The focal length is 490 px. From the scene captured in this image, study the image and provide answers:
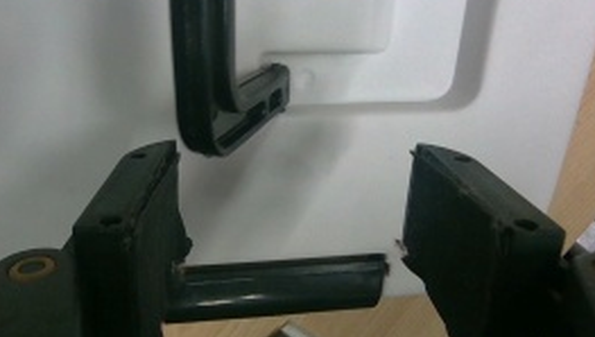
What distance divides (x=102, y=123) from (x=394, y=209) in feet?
0.28

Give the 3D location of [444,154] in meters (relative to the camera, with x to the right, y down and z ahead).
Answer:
(0.028, -0.003, 0.098)

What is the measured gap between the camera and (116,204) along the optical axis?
76mm

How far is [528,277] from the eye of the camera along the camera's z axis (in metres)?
0.08

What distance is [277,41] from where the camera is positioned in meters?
0.13

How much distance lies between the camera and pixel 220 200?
0.453ft

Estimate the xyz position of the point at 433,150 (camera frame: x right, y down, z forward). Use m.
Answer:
(0.026, -0.004, 0.099)

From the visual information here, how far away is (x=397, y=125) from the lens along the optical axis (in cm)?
14.1

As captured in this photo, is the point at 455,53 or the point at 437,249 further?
the point at 455,53

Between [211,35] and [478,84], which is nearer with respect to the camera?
[211,35]

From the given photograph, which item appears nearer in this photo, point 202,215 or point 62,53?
point 62,53

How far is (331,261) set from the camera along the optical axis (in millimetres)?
149

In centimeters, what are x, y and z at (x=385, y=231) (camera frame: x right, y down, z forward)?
(2.6, 1.9, 15.1)

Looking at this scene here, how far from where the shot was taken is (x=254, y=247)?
5.74 inches

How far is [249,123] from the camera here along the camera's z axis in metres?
0.10

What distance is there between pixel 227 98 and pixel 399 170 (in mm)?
73

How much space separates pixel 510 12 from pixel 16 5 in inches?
4.94

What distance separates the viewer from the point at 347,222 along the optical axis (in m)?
0.15

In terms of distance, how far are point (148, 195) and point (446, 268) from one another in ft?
0.17

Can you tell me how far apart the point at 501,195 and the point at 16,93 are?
0.371 feet

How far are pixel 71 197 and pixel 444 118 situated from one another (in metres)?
0.10

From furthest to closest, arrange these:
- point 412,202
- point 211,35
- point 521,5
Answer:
point 521,5 > point 412,202 > point 211,35

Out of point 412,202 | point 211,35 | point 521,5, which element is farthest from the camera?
point 521,5
